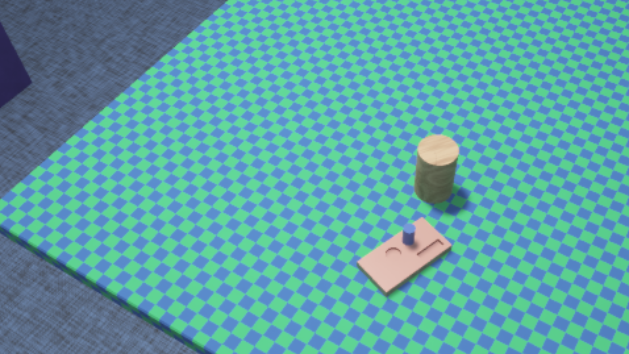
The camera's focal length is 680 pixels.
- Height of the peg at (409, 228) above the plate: 0.023 m
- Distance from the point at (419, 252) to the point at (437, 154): 0.106 m
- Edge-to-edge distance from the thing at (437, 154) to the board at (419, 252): 0.028 m
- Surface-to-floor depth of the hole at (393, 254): 0.004 m
